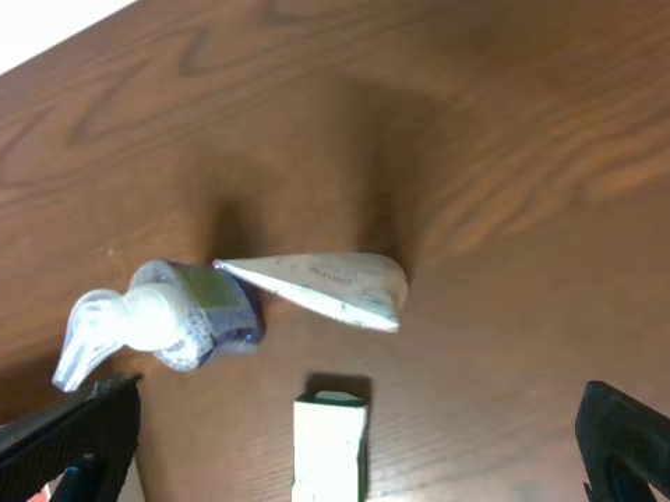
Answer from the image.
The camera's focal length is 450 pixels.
> Which would the camera see as farther away: the surface at x=7, y=218 or the surface at x=258, y=201? Format: JSON
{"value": "surface at x=7, y=218"}
> Which would the camera see as farther away: the surface at x=7, y=200 or the surface at x=591, y=400? Format: JSON
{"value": "surface at x=7, y=200"}
> Which would the camera see as farther away: the surface at x=11, y=211 or the surface at x=605, y=170? Format: JSON
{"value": "surface at x=11, y=211"}
> Tell me the distance between the camera and the surface at x=126, y=148. Report lengths in millimetres. Format: JSON
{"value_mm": 451}
> distance the surface at x=258, y=201 and the surface at x=7, y=218
Report lengths in millimetres. Format: JSON
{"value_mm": 280}
